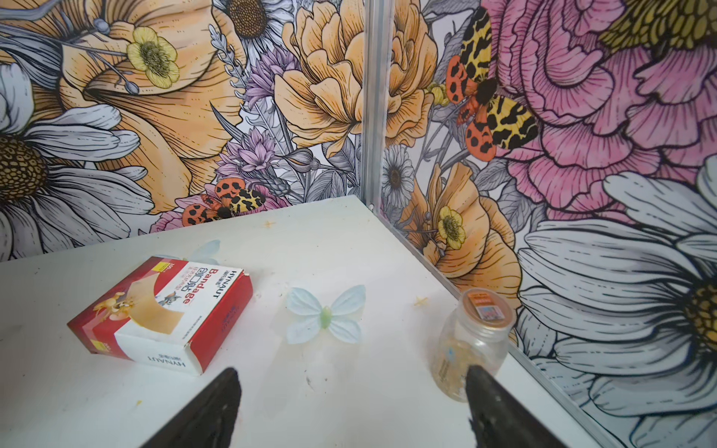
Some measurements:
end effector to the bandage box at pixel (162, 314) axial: 0.130 m.
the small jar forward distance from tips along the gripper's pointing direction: 0.076 m.
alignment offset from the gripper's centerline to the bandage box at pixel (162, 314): Left: 0.194 m; down: 0.094 m.
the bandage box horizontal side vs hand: Left.
